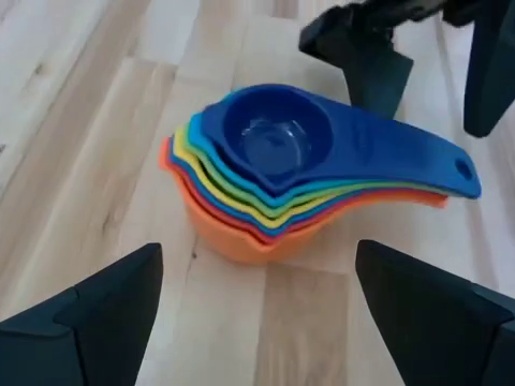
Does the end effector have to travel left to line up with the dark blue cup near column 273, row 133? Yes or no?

No

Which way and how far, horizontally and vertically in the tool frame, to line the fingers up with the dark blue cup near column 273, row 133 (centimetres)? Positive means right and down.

1.2, -2.6

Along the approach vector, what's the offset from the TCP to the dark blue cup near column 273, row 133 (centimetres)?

7.3

